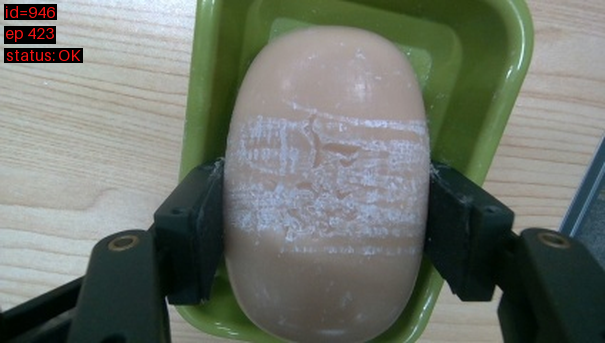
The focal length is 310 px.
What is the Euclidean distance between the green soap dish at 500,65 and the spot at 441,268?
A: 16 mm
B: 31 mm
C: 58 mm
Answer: C
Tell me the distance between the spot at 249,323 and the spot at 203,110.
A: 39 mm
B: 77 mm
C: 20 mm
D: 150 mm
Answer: B
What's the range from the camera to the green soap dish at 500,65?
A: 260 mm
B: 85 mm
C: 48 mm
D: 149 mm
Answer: B
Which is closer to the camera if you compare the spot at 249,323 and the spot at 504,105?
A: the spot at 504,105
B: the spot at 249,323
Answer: A
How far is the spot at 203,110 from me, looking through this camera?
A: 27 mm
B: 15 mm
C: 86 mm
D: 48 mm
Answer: C
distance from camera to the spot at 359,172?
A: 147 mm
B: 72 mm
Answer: B
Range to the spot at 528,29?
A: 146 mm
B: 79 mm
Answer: B
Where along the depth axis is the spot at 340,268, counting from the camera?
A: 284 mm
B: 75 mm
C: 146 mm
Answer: B
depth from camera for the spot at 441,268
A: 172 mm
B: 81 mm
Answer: B
